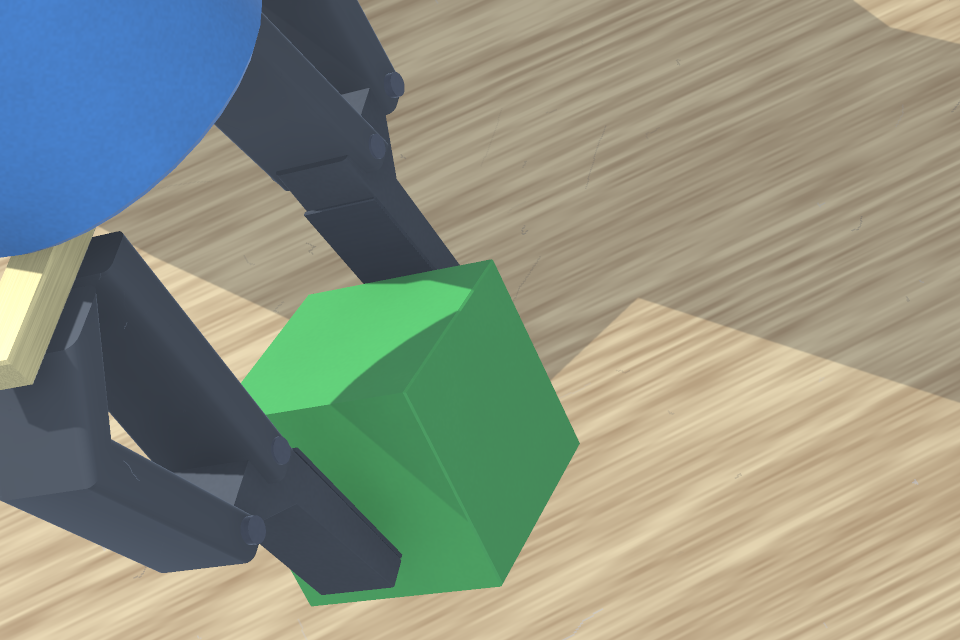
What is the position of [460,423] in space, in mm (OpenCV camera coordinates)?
(-3, 18, 384)

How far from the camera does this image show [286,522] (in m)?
0.369

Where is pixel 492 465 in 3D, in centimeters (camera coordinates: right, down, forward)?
(0.2, 2.6, 39.1)

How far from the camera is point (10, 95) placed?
0.306 metres

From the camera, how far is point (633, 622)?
0.485 metres

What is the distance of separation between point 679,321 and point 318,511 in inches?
6.69

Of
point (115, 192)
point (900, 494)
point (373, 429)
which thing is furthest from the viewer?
point (900, 494)

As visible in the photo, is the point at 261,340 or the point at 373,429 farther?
the point at 261,340

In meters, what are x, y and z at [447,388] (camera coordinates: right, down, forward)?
(-0.006, 0.012, 0.382)

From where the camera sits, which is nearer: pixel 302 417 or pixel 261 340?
pixel 302 417

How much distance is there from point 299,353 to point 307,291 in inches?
4.80

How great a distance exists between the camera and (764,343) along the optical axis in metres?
0.514

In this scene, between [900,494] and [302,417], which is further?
[900,494]

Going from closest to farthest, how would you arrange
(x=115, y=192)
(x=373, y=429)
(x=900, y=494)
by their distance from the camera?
(x=115, y=192)
(x=373, y=429)
(x=900, y=494)

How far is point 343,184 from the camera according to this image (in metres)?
0.396

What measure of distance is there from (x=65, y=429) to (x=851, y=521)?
0.226m

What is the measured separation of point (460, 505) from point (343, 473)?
2.2 centimetres

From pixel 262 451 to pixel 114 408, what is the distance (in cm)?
2.4

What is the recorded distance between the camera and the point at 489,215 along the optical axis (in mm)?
531

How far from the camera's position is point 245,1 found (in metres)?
0.331

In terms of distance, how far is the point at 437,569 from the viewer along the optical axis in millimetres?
391

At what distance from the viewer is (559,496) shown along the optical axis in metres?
0.498
